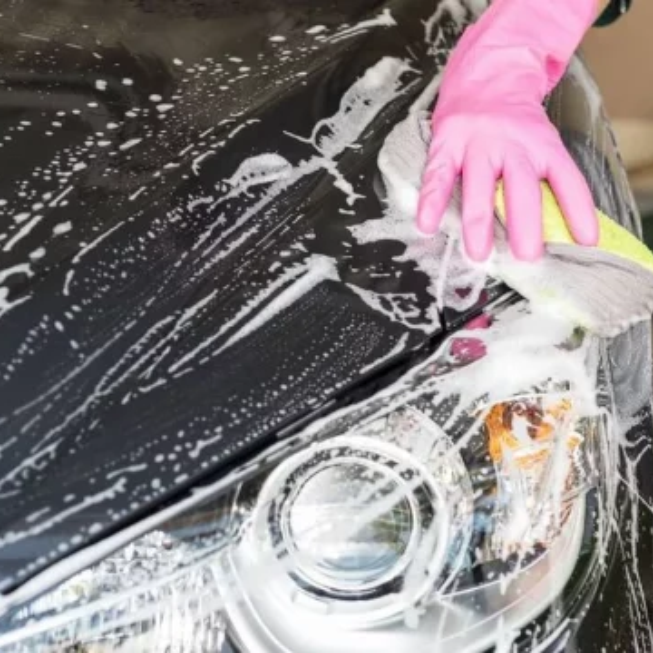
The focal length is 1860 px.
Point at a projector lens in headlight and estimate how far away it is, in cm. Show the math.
Position in the image: (365, 539)
Endpoints: (300, 572), (401, 479)
Span in pixels = √((401 - 300)² + (572 - 479)²) = 137 px
Physical span ≈ 7.6 cm
Distance from the camera = focal length · physical span / span in pixels = 1860 · 7.6 / 137 = 103.2 cm
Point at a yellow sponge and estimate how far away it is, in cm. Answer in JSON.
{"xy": [606, 233], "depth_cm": 116.5}
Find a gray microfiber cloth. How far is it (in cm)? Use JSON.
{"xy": [563, 269], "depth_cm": 113.0}
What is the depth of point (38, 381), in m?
1.039
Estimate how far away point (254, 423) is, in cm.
103.3
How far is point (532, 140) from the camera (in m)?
1.186
